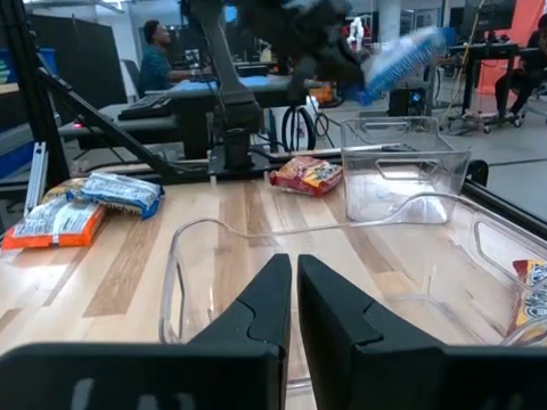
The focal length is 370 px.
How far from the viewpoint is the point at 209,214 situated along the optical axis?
60.5 centimetres

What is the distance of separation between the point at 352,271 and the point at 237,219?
0.720ft

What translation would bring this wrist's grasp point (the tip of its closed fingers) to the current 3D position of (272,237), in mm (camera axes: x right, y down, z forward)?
(-8, 26, 407)

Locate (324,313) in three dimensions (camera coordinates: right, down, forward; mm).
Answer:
(10, 22, 74)

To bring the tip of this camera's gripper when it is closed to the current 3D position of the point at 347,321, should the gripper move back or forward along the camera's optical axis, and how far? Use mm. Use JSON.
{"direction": "back", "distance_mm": 43}

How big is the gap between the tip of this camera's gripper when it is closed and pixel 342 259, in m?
0.36

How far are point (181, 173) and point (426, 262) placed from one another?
1.643 ft

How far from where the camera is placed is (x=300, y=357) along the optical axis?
1.008 ft

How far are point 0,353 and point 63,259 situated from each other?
0.582 feet

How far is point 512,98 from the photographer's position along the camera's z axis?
4575 mm

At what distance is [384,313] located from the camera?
7.0 centimetres

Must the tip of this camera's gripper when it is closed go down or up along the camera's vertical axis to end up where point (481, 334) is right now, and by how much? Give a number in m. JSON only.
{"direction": "down", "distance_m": 0.094}

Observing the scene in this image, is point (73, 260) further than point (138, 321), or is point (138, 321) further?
point (73, 260)

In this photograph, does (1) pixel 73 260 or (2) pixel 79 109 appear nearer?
(1) pixel 73 260

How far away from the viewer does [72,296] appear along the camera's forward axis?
40.0 cm

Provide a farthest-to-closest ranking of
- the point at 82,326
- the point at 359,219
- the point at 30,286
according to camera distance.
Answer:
the point at 359,219
the point at 30,286
the point at 82,326

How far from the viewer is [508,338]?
0.30 metres

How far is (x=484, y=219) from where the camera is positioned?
1.744 ft

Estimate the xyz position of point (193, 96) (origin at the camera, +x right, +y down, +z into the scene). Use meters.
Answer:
(-0.234, -0.316, 1.064)

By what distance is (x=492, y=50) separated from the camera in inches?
168.75

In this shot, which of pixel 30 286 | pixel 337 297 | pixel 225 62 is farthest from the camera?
pixel 225 62

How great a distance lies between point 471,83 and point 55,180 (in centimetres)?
485.7

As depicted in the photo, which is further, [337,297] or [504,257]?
[504,257]

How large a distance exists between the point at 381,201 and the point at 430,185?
0.07m

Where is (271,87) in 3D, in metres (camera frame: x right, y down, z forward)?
(-0.007, -0.385, 1.208)

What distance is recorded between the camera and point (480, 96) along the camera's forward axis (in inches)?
181.52

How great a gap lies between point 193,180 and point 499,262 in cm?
55.1
